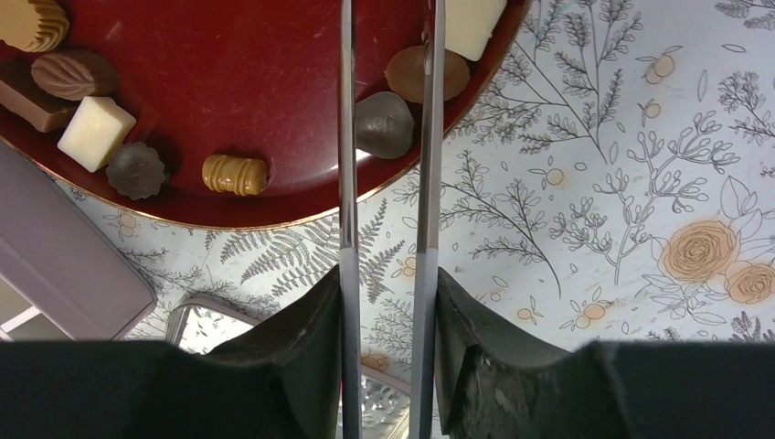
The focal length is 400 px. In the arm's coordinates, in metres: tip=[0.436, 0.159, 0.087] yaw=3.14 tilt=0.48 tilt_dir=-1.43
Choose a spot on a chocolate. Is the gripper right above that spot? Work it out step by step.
Chocolate: at (73, 73)
Where the gripper would land: (401, 201)
Gap right in the image ≈ -0.157 m
Gap up in the image ≈ 0.071 m
Image right, in the arm's axes = (cos(yaw), sin(yaw)) = (cos(3.14), sin(3.14)) = (-1.000, 0.002)
Image up, in the arm's axes = (-sin(yaw), cos(yaw)) = (-0.002, -1.000)
Move = gap right × image right + gap up × image up = -0.157 × (-1.000, 0.002) + 0.071 × (-0.002, -1.000) = (0.157, -0.071) m
Goal = tip + move = (0.436, 0.159) + (0.157, -0.071) = (0.593, 0.088) m
Length of the move = √(0.157² + (-0.071)²) = 0.172 m
Lined up (within 0.02 m)? 0.172 ≥ 0.02, so no
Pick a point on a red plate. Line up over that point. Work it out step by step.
Red plate: at (227, 64)
Where the gripper would land: (401, 201)
Gap right in the image ≈ -0.086 m
Gap up in the image ≈ 0.073 m
Image right, in the arm's axes = (cos(yaw), sin(yaw)) = (cos(3.14), sin(3.14)) = (-1.000, 0.002)
Image up, in the arm's axes = (-sin(yaw), cos(yaw)) = (-0.002, -1.000)
Move = gap right × image right + gap up × image up = -0.086 × (-1.000, 0.002) + 0.073 × (-0.002, -1.000) = (0.086, -0.073) m
Goal = tip + move = (0.436, 0.159) + (0.086, -0.073) = (0.522, 0.086) m
Length of the move = √(0.086² + (-0.073)²) = 0.113 m
Already lined up (within 0.02 m)? 0.113 ≥ 0.02, so no
